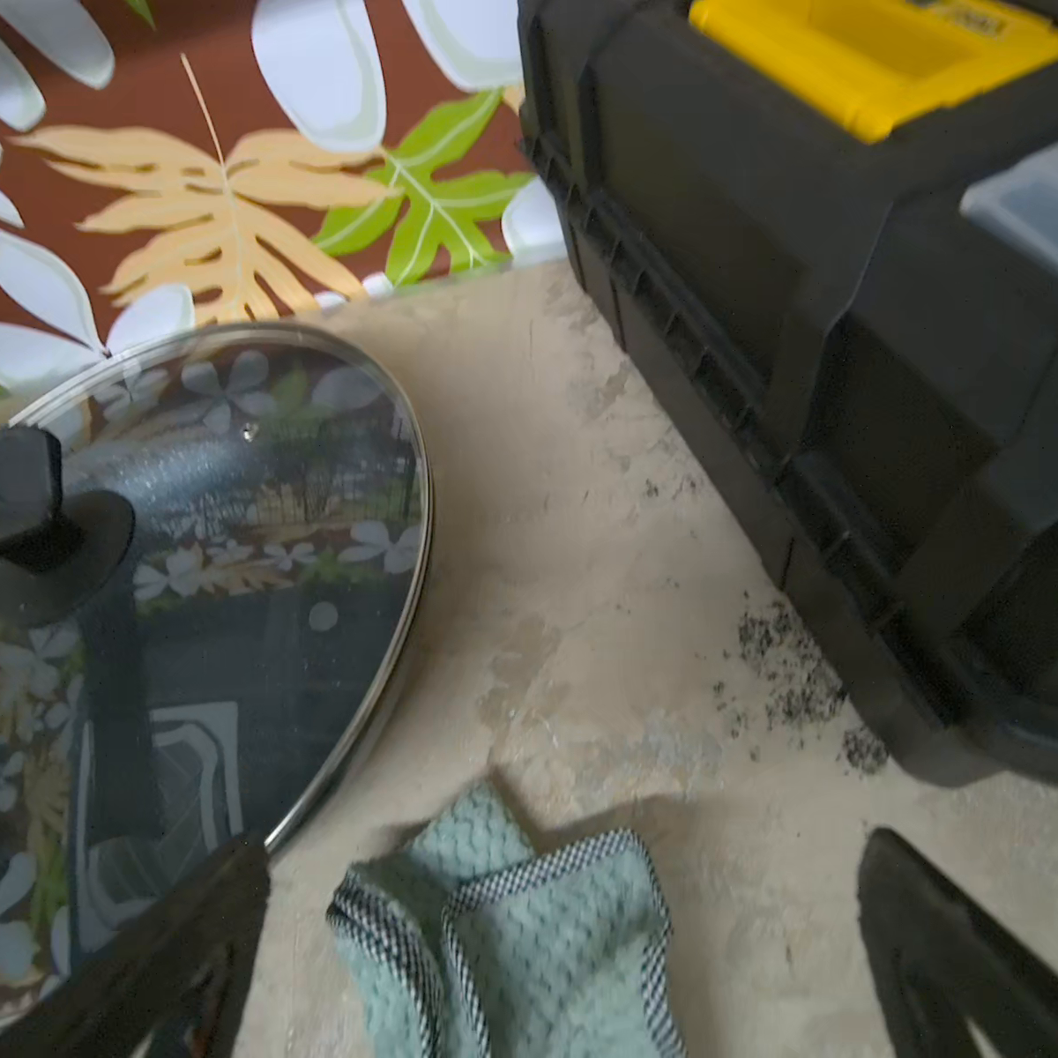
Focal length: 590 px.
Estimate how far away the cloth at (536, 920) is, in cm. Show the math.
True size ≈ 13.2 cm
Endpoints: (328, 920), (669, 920)
Size in the image = 669 − 328 = 341 px
Depth = focal length × true size ÷ size in the image = 590 × 13.2 ÷ 341 = 22.8 cm
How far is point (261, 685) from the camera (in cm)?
23.4
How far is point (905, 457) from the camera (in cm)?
15.8
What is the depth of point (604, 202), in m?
0.300
